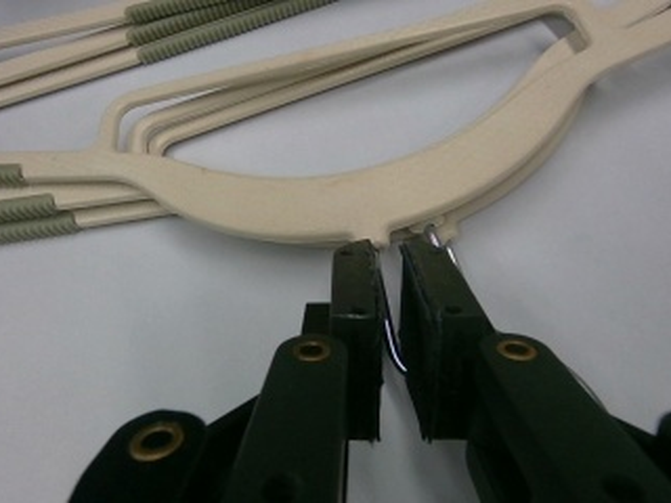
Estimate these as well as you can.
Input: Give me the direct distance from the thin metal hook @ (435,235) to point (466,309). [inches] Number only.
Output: 1.2
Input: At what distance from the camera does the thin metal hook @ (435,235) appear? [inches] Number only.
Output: 4.0
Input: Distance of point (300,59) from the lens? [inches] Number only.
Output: 5.9
